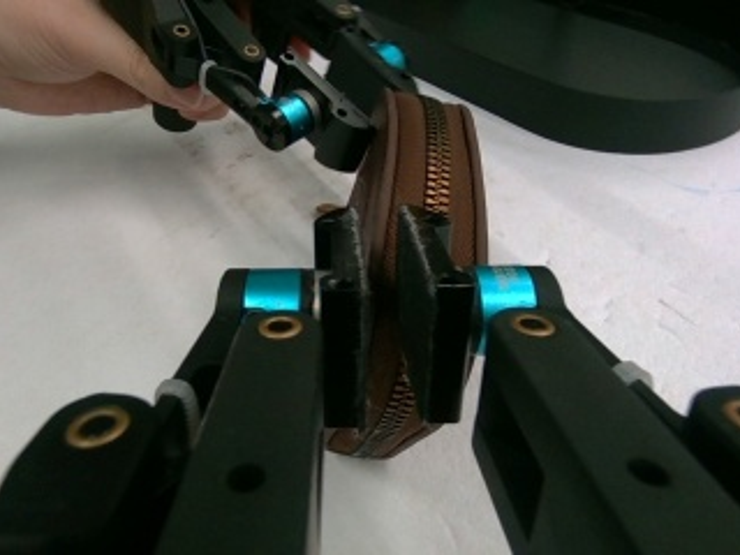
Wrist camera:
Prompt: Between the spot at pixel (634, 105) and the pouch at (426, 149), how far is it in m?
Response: 0.157 m

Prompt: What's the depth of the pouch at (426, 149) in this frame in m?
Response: 0.128 m

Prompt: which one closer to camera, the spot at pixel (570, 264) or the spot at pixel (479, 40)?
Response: the spot at pixel (570, 264)

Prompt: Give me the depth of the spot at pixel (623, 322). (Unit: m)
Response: 0.191 m

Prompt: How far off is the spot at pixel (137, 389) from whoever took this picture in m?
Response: 0.183 m

